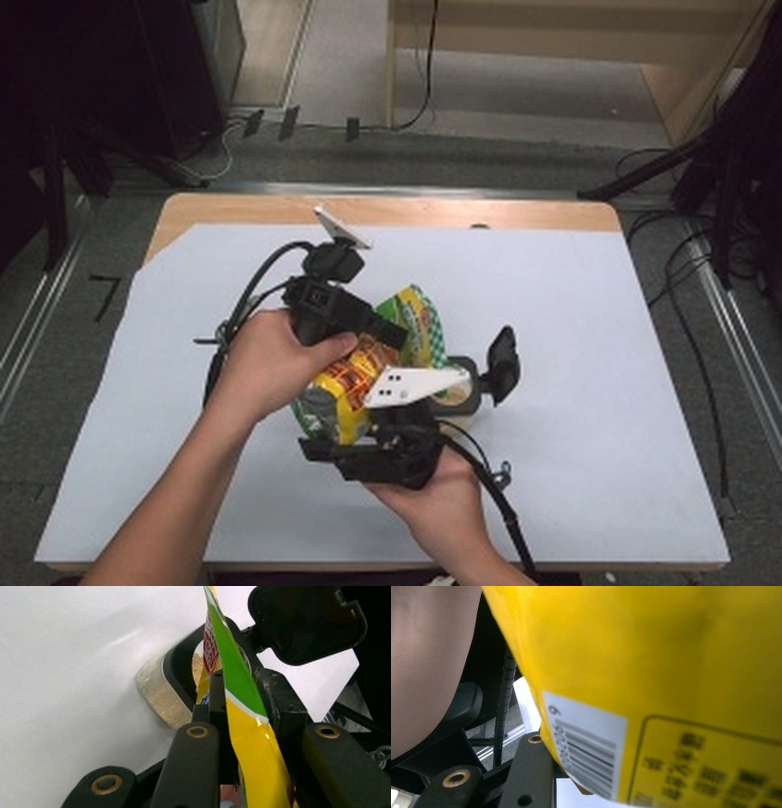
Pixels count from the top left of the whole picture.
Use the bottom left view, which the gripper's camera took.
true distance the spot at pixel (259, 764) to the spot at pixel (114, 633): 21.4 centimeters
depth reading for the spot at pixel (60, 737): 22.0 centimeters
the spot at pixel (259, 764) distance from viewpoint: 7.0 centimeters
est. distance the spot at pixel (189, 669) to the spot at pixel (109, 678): 8.8 centimeters
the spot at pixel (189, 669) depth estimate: 19.1 centimeters
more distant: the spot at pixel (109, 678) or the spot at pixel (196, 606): The spot at pixel (196, 606)
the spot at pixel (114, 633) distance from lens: 24.8 centimeters
